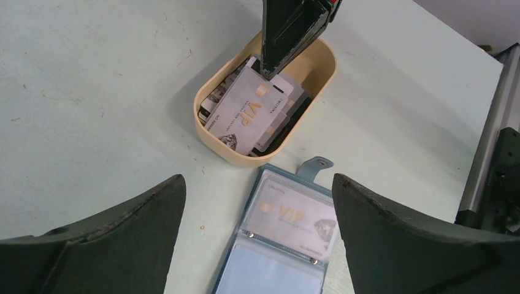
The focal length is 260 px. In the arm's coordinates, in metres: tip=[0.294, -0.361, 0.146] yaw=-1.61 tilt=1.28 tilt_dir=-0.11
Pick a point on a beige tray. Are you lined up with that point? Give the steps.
Beige tray: pixel (311, 68)
Where the gripper would land if lowered vertically: (231, 214)
Error right in the image ≈ 0.097 m
Error up in the image ≈ 0.189 m
Image right, in the arm's axes = (cos(yaw), sin(yaw)) = (cos(-1.61), sin(-1.61)) = (-0.039, -0.999)
Image up, in the arm's axes = (-sin(yaw), cos(yaw)) = (0.999, -0.039)
Move = error right × image right + error up × image up = 0.097 × (-0.039, -0.999) + 0.189 × (0.999, -0.039) = (0.185, -0.104) m
Target = tip + move = (0.294, -0.361) + (0.185, -0.104) = (0.479, -0.465) m
Distance to move = √(0.185² + (-0.104)²) = 0.212 m
Lined up (within 0.02 m)? 0.212 ≥ 0.02, so no
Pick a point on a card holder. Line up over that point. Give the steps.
Card holder: pixel (286, 232)
Where the gripper would land if lowered vertically: (231, 214)
Error right in the image ≈ 0.054 m
Error up in the image ≈ -0.019 m
Image right, in the arm's axes = (cos(yaw), sin(yaw)) = (cos(-1.61), sin(-1.61)) = (-0.039, -0.999)
Image up, in the arm's axes = (-sin(yaw), cos(yaw)) = (0.999, -0.039)
Move = error right × image right + error up × image up = 0.054 × (-0.039, -0.999) + (-0.019) × (0.999, -0.039) = (-0.021, -0.053) m
Target = tip + move = (0.294, -0.361) + (-0.021, -0.053) = (0.273, -0.414) m
Distance to move = √((-0.021)² + (-0.053)²) = 0.057 m
Already lined up (within 0.02 m)? 0.057 ≥ 0.02, so no
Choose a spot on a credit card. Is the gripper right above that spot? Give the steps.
Credit card: pixel (291, 217)
Where the gripper would land if lowered vertically: (231, 214)
Error right in the image ≈ 0.059 m
Error up in the image ≈ -0.005 m
Image right, in the arm's axes = (cos(yaw), sin(yaw)) = (cos(-1.61), sin(-1.61)) = (-0.039, -0.999)
Image up, in the arm's axes = (-sin(yaw), cos(yaw)) = (0.999, -0.039)
Move = error right × image right + error up × image up = 0.059 × (-0.039, -0.999) + (-0.005) × (0.999, -0.039) = (-0.007, -0.059) m
Target = tip + move = (0.294, -0.361) + (-0.007, -0.059) = (0.287, -0.420) m
Distance to move = √((-0.007)² + (-0.059)²) = 0.059 m
Lined up (within 0.02 m)? 0.059 ≥ 0.02, so no
